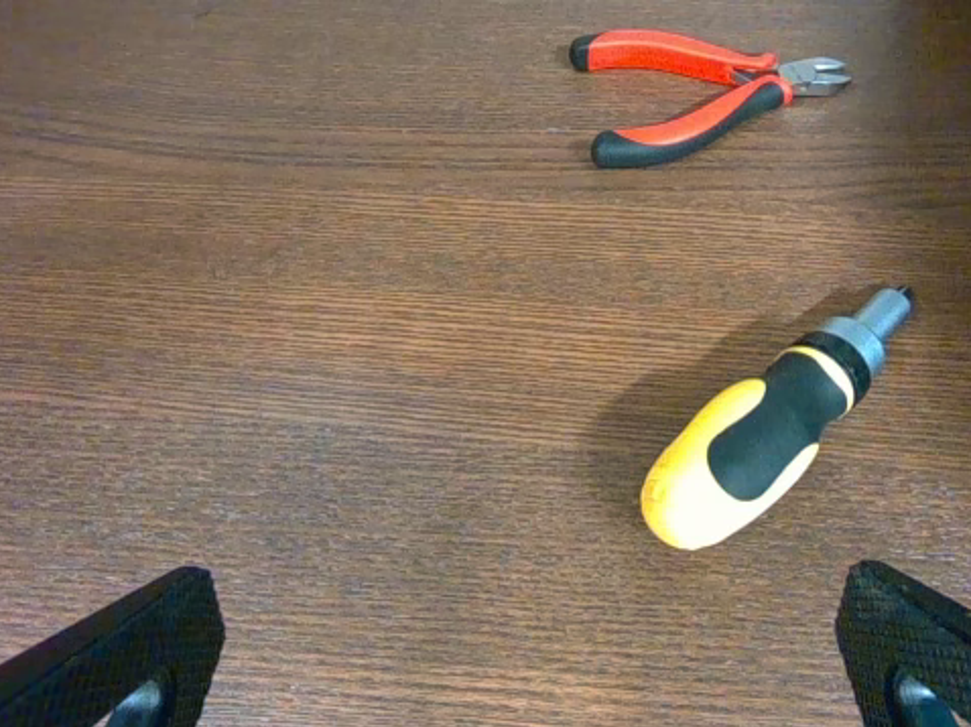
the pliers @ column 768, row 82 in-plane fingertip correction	3.6 inches right, 2.3 inches up
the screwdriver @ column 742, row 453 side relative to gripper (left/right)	right
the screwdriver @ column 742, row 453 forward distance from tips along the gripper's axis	2.6 inches
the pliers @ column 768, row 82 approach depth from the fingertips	8.1 inches
